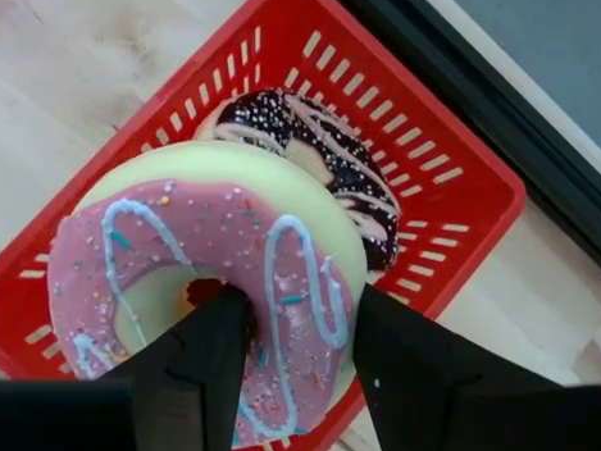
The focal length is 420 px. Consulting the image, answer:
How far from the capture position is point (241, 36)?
13.7cm

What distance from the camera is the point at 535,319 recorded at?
21.1 centimetres

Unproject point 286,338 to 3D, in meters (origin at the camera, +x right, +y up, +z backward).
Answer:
(-0.003, -0.025, -0.092)

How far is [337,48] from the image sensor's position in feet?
0.47

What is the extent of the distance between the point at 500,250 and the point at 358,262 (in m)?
0.14

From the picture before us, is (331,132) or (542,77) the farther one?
(542,77)

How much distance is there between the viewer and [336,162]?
15.0 centimetres

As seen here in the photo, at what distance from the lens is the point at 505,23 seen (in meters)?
0.21

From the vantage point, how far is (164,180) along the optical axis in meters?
0.09

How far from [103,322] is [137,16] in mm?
149

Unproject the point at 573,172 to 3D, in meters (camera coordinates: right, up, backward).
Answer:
(0.124, 0.024, -0.201)

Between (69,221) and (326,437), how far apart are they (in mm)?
99

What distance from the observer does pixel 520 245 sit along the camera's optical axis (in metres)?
0.21

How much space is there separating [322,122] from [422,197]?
0.162 feet

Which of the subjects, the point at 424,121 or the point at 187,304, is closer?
the point at 187,304

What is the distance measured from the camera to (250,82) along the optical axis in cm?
15.5

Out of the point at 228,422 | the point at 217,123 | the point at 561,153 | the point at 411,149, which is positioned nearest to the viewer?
the point at 228,422

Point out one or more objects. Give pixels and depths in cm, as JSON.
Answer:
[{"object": "red basket", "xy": [451, 186], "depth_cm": 15.8}, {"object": "pink-iced doughnut", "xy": [269, 269], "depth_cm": 8.8}]
